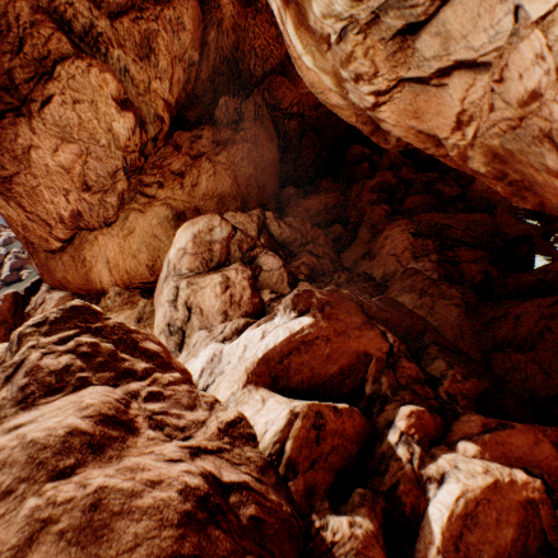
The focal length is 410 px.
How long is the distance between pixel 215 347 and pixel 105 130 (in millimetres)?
17621

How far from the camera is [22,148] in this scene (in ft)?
83.3

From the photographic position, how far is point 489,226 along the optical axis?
3314 centimetres

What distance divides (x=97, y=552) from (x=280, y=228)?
1009 inches

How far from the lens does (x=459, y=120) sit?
11.4 metres

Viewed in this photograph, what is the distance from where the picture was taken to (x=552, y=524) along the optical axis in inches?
438

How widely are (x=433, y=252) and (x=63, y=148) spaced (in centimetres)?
2502

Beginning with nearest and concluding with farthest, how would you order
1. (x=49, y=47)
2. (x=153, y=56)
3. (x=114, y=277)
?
1. (x=49, y=47)
2. (x=153, y=56)
3. (x=114, y=277)

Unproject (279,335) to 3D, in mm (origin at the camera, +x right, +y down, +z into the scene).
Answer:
(-54, 1985, 14295)

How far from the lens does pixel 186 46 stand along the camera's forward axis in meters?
26.8

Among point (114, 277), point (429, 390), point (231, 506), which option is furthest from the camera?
point (114, 277)

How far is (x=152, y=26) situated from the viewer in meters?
25.0

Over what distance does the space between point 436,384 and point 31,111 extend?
27.5 meters

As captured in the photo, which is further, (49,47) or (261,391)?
(49,47)

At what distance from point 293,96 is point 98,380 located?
98.1ft

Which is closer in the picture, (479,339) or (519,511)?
(519,511)

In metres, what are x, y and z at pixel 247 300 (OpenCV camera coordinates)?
(-2.06, 1.32, 25.19)

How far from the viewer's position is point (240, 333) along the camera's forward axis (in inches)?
721

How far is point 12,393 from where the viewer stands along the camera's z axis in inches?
466

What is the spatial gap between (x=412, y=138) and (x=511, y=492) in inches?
417

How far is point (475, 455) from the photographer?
12094 mm

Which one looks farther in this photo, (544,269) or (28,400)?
(544,269)

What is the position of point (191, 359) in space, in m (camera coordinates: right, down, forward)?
(-4.01, 3.66, 18.02)
